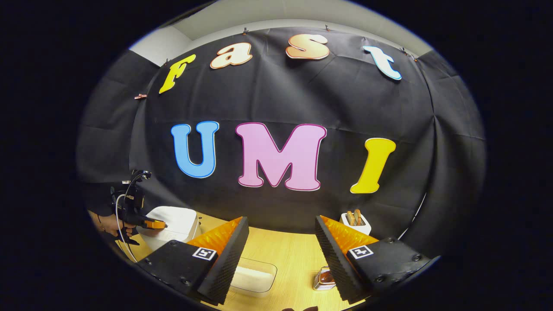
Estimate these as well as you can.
Which of these is closer to the viewer: the spot at pixel [247, 136] or the spot at pixel [264, 229]?
the spot at pixel [247, 136]

Hey, which is nearer the camera, the spot at pixel [352, 207] or the spot at pixel [354, 154]?
the spot at pixel [354, 154]

Say the depth of the spot at pixel [168, 211].
0.454 m

Could you estimate how far the spot at pixel [354, 82] is from the camera?
0.434 m

How far is the spot at pixel [233, 163] from me, looking through this camera?
0.581 m

